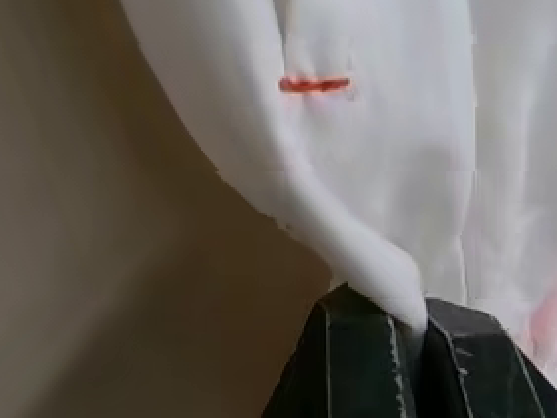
The 3D distance between point (556, 233) and point (329, 213) comes to 74mm.
From the camera's viewpoint, the farther of point (502, 213) and point (329, 213) is point (502, 213).
Measured from the camera, point (556, 233) is 134mm away.
Of point (500, 172) and point (80, 355), the more distant from the viewpoint is point (500, 172).
